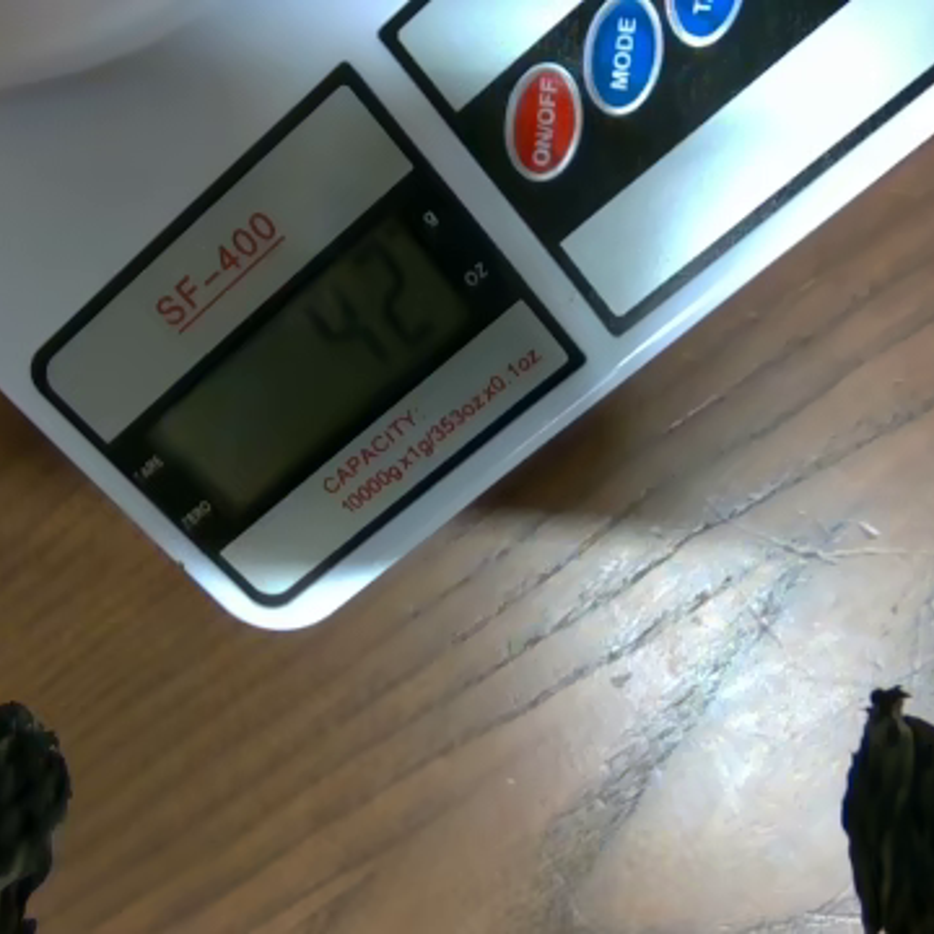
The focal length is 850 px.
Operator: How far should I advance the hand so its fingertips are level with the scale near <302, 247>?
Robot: Roughly 2 in.
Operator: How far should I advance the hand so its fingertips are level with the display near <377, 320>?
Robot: Roughly 2 in.
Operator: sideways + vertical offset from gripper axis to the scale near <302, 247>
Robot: Left 1 in, up 2 in.
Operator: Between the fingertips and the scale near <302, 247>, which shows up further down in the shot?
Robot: The fingertips.
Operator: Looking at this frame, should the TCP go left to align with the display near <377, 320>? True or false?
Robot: True.
